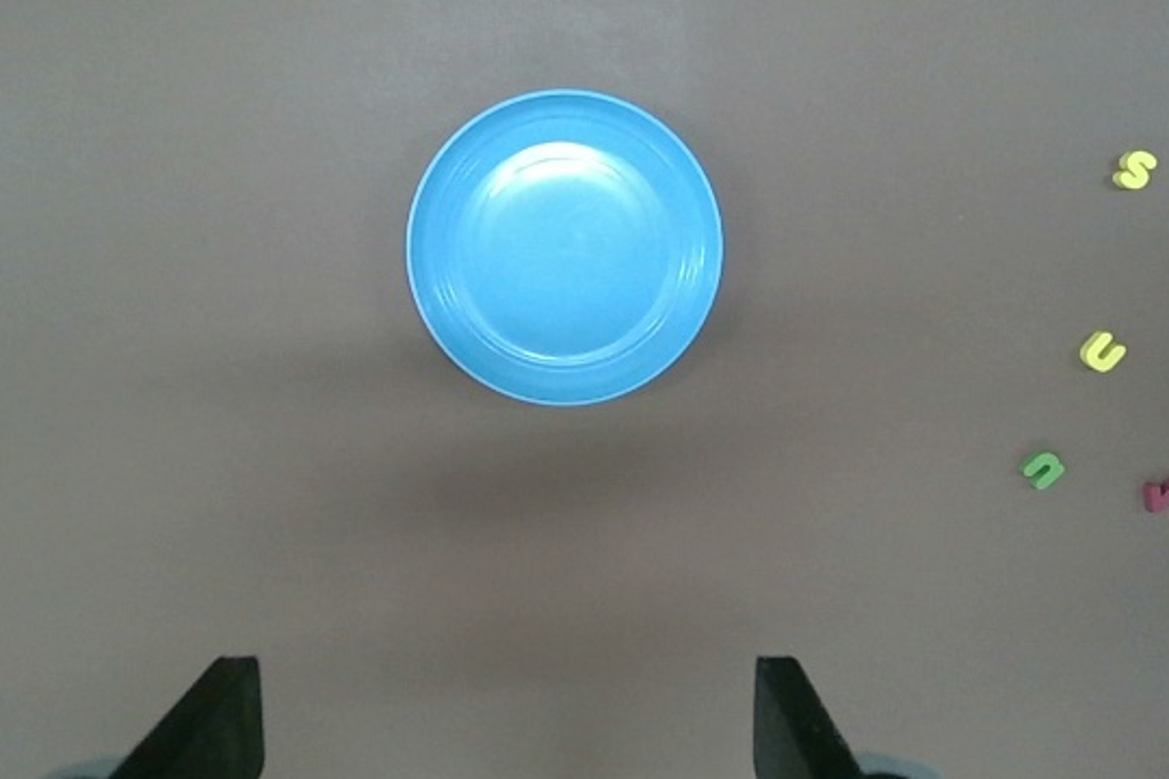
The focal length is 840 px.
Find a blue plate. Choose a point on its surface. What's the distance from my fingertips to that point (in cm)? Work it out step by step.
Where the fingertips would meet: pixel (510, 674), depth ≈ 16.4 cm
Blue plate: pixel (563, 228), depth ≈ 53.9 cm
Forward = object depth - fingertip depth = 53.9 - 16.4 = 37.5 cm
Right of the fingertips ≈ 1.1 cm
Down from the fingertips ≈ -14.5 cm
Total distance = sqrt(forward^2 + right^2 + down^2) = sqrt(37.5^2 + 1.1^2 + (-14.5)^2) = 40.2 cm
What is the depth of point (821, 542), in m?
0.603
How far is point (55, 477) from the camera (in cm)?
56.7
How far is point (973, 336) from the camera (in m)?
0.575
